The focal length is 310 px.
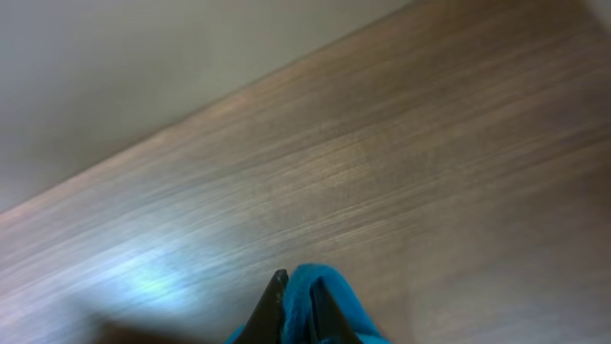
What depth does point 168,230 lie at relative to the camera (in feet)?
1.426

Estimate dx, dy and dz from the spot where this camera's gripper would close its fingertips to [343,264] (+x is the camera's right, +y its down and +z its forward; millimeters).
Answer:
(49, 77, 277)

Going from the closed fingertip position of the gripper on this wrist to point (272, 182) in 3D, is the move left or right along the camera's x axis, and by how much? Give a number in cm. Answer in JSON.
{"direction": "left", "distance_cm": 4.0}

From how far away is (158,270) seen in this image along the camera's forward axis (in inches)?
16.72

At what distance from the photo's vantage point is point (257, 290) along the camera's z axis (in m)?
0.388

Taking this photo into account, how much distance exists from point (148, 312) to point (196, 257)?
10.0 cm

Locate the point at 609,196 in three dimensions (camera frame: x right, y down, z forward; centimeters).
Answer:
(32.5, 2.7, 32.5)

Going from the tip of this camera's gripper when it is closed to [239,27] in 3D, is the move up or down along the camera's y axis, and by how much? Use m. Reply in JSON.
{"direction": "up", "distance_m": 0.195}

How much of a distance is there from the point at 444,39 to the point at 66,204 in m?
0.609

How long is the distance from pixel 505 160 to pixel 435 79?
5.04 inches

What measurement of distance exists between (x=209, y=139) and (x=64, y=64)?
189 millimetres

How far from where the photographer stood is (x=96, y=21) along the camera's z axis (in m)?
0.270

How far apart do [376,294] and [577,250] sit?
0.701ft

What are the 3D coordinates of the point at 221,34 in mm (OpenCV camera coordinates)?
(-90, -152, 344)

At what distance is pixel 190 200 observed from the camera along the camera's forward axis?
1.432ft

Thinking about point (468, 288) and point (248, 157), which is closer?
point (468, 288)

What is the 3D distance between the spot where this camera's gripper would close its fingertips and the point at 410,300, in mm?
301

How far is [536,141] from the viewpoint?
352 millimetres

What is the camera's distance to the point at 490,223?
34.5 centimetres

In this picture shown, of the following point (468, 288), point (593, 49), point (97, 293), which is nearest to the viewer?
point (468, 288)

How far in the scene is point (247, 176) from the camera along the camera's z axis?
1.391ft

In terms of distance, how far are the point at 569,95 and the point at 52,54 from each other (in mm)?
545

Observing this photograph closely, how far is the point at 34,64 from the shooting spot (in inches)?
11.19

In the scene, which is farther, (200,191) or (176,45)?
(200,191)

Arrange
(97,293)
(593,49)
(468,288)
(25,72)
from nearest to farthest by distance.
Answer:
1. (25,72)
2. (468,288)
3. (593,49)
4. (97,293)

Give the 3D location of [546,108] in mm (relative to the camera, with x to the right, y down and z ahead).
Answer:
(285, -73, 357)

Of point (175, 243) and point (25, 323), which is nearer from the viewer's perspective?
point (175, 243)
